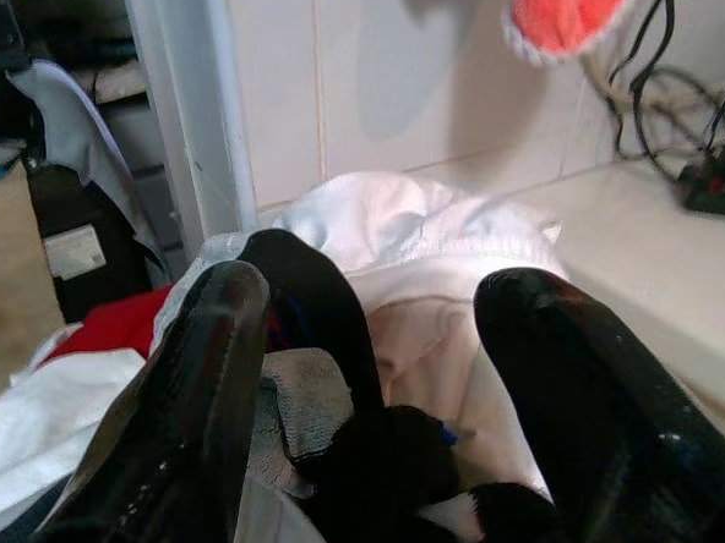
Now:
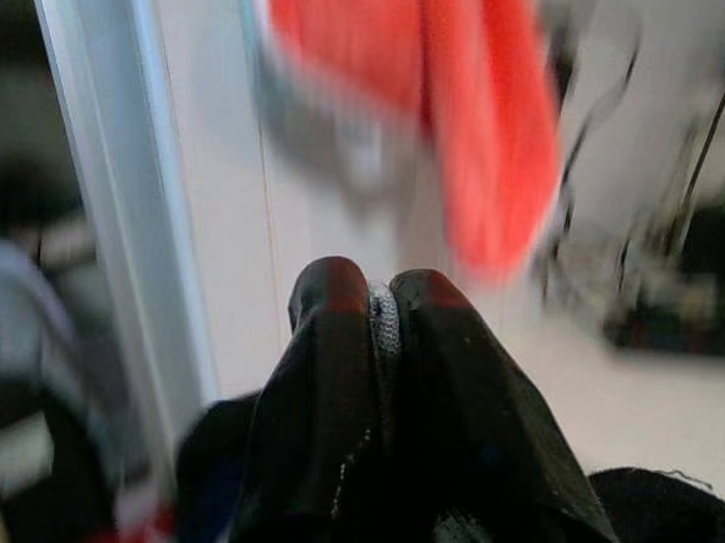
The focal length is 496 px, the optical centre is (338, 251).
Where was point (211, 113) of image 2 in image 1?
out of view
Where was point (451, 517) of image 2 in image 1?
on the gripper
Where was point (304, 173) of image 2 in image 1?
out of view
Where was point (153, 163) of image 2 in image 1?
out of view
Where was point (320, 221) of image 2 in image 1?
[375, 19]
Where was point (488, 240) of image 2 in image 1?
[562, 14]
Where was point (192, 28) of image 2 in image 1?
out of view
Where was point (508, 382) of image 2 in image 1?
on the gripper
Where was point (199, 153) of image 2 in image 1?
out of view
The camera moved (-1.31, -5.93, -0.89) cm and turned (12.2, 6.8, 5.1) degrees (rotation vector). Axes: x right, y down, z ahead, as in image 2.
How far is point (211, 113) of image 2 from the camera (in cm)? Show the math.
In image 1: out of view, so can't triangulate
Depth ~ 29.4 cm
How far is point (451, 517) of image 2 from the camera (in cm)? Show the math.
In image 1: it moves with the camera, so can't triangulate
Depth ~ 5.9 cm
